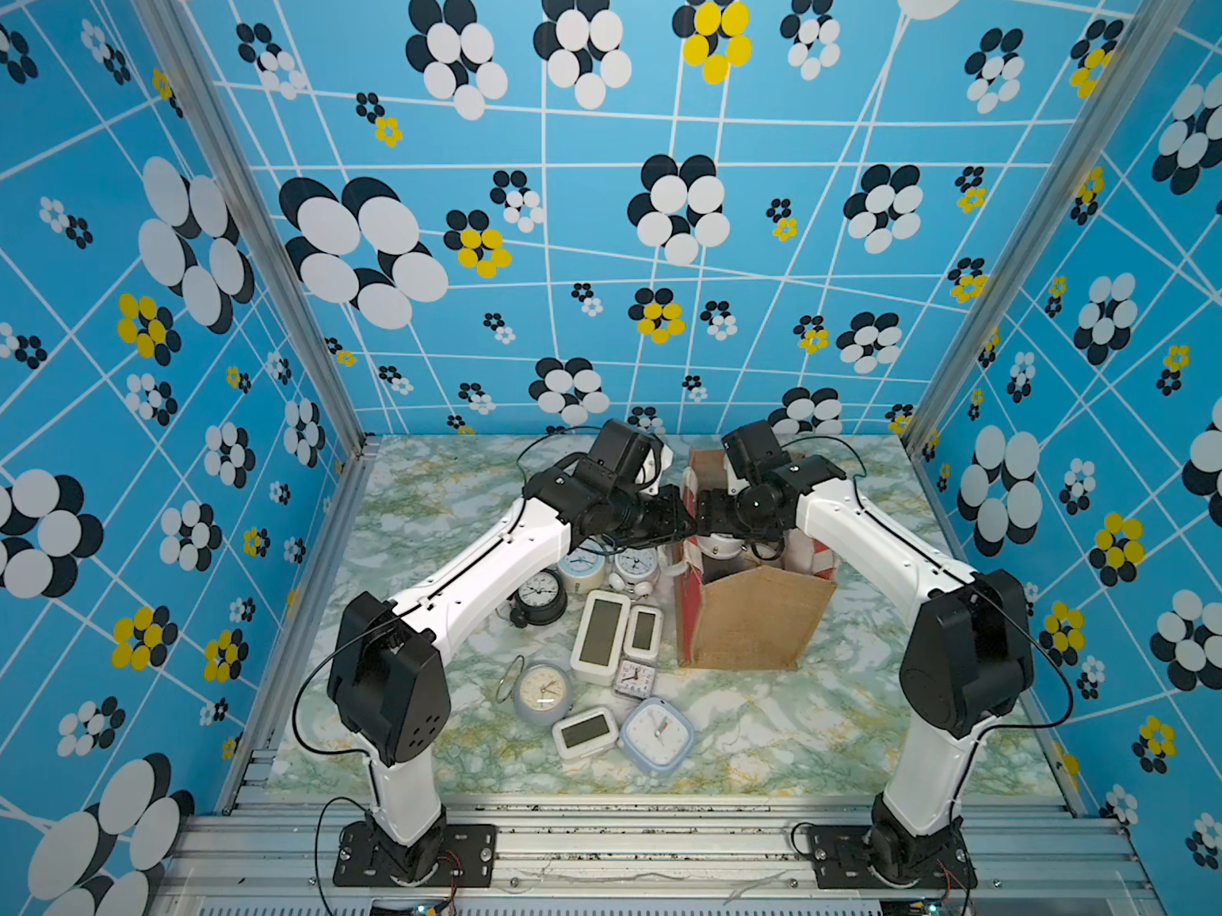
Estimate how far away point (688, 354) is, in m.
1.120
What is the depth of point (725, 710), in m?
0.877
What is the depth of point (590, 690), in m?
0.892
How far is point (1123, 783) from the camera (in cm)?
78.0
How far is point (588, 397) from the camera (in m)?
1.193
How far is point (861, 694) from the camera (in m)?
0.890
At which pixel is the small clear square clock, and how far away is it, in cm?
(633, 679), 88.2 cm
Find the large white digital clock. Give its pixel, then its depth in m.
(597, 653), 0.891 m
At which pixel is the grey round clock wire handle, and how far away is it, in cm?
(540, 692), 84.7 cm
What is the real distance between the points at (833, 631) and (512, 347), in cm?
75.3
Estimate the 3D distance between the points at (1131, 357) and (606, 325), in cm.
75.8
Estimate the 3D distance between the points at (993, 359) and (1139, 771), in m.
0.653
